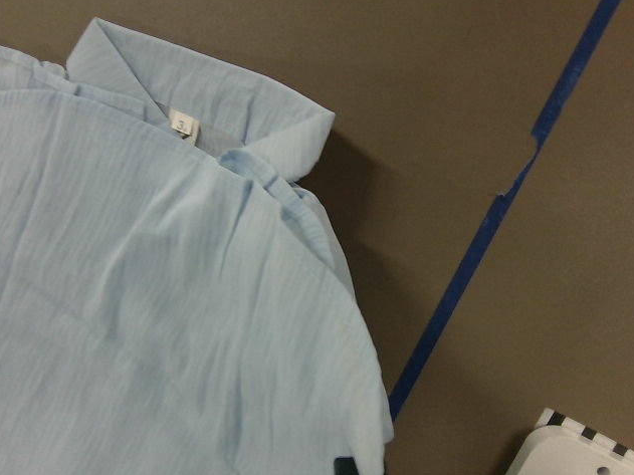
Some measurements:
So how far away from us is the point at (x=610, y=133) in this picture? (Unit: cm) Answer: 26.8 cm.
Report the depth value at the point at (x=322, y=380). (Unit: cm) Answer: 18.8 cm.
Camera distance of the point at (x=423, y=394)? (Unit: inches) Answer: 11.6 in.
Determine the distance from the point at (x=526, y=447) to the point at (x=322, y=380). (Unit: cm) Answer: 16.7 cm.
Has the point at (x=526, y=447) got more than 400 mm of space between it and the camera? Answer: No.
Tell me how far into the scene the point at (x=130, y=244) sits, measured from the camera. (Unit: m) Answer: 0.286 m.
